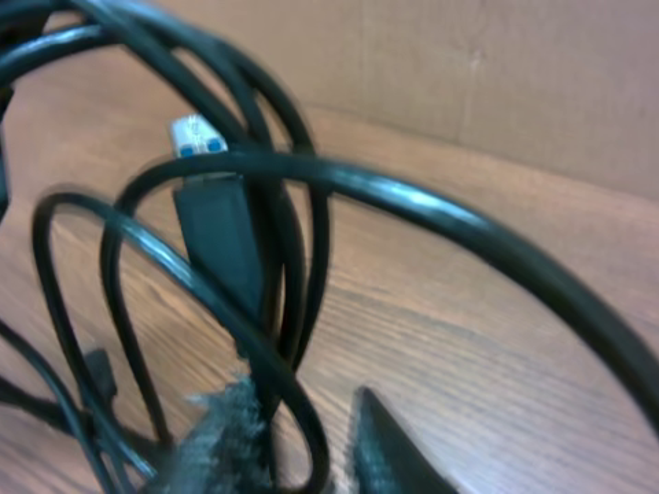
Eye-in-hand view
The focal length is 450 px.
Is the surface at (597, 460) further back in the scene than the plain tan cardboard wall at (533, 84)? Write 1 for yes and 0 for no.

0

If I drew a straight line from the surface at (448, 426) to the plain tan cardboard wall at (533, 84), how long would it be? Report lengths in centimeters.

37.4 cm

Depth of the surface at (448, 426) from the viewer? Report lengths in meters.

0.357 m

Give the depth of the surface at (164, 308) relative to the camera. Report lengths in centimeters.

45.6 cm

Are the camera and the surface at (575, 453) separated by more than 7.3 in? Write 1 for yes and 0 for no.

1

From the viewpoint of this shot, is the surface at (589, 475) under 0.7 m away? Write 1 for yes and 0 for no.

1

